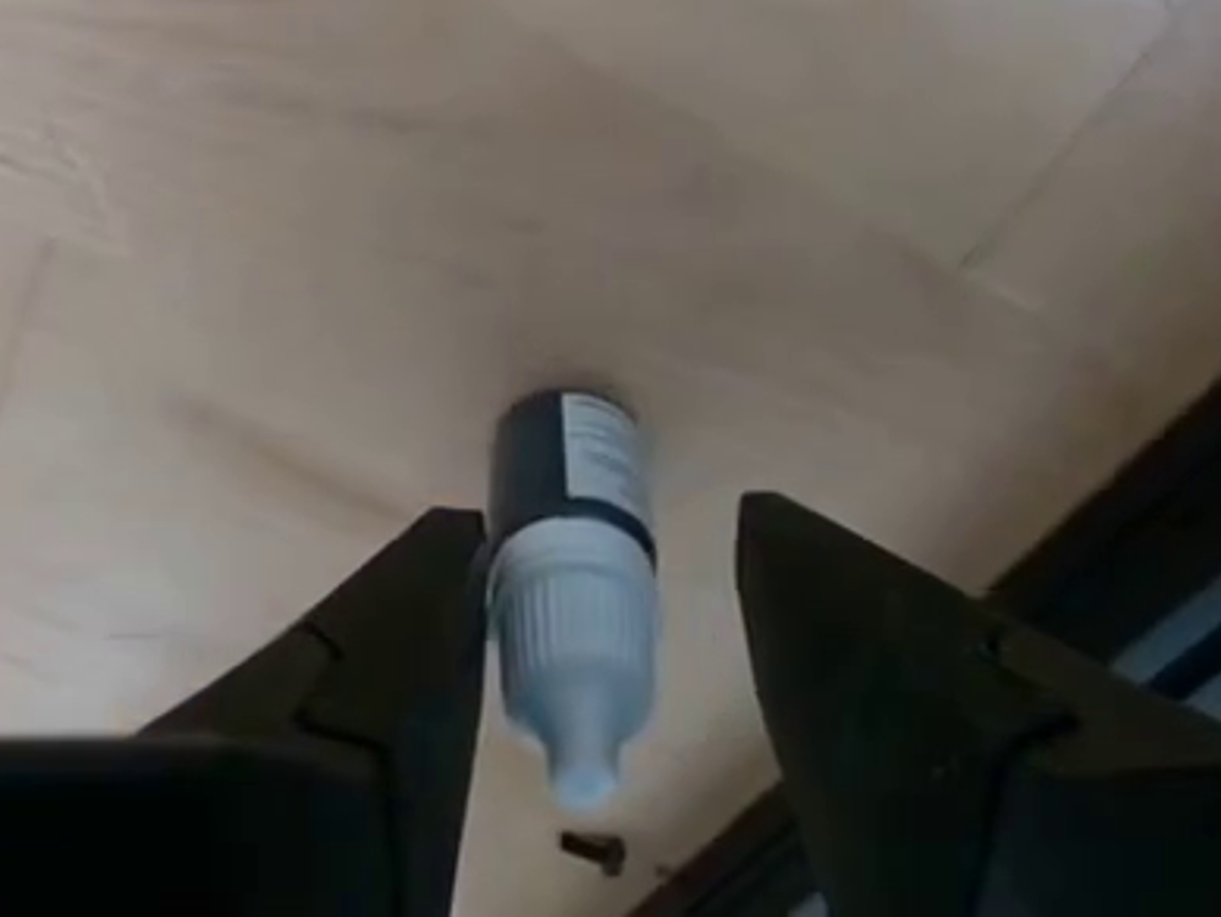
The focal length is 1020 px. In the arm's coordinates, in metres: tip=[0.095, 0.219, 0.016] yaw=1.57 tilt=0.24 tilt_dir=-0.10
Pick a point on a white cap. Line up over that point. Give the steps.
White cap: pixel (569, 569)
Spot straight below the gripper: (614, 528)
Gap right in the image ≈ -0.005 m
Gap up in the image ≈ 0.001 m
Image right, in the arm's axes = (cos(yaw), sin(yaw)) = (cos(1.57), sin(1.57)) = (0.001, 1.000)
Image up, in the arm's axes = (-sin(yaw), cos(yaw)) = (-1.000, 0.001)
Move = gap right × image right + gap up × image up = -0.005 × (0.001, 1.000) + 0.001 × (-1.000, 0.001) = (-0.001, -0.005) m
New position = tip + move = (0.095, 0.219) + (-0.001, -0.005) = (0.094, 0.214) m
Distance to move = √((-0.001)² + (-0.005)²) = 0.005 m
Lined up before moving (within 0.02 m)? 0.005 < 0.02, so yes
